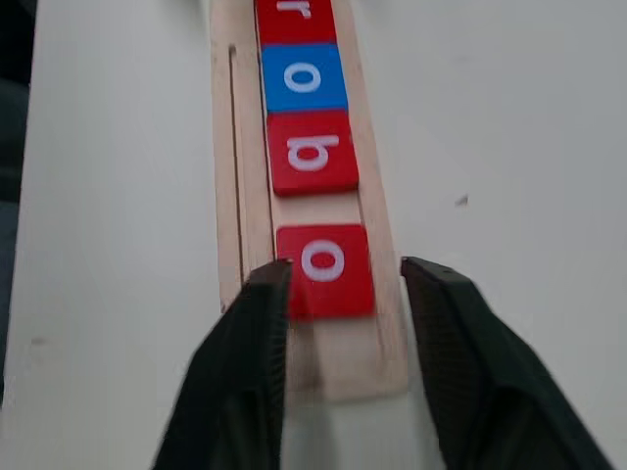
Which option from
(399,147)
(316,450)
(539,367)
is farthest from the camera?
(399,147)

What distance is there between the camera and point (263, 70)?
0.15 metres

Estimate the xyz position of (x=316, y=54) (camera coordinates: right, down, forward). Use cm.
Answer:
(0.3, -7.2, 15.2)

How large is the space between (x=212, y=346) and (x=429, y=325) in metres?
0.05

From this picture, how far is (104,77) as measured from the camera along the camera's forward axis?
154mm

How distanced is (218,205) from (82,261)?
0.168 feet

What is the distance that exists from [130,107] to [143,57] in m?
0.02

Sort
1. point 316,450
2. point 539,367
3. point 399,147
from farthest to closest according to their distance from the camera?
point 399,147 → point 316,450 → point 539,367

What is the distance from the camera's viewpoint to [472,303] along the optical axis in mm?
73

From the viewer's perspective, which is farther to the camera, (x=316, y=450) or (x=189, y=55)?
(x=189, y=55)

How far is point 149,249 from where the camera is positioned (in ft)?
0.45

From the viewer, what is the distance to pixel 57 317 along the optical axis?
12.8cm

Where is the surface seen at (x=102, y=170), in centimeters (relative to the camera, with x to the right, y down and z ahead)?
(-7.7, -2.4, 14.3)

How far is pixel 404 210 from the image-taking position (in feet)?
0.49

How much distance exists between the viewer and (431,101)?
0.16 m

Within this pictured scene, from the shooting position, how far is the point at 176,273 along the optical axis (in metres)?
0.14

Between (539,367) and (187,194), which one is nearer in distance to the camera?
(539,367)

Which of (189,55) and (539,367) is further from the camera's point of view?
(189,55)

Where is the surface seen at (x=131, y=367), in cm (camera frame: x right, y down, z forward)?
(-5.8, 4.3, 12.6)

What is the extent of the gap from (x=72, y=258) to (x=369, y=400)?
11.4cm

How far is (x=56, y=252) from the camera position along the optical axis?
134 millimetres

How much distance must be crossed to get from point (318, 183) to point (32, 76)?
124 millimetres

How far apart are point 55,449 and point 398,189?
145 mm
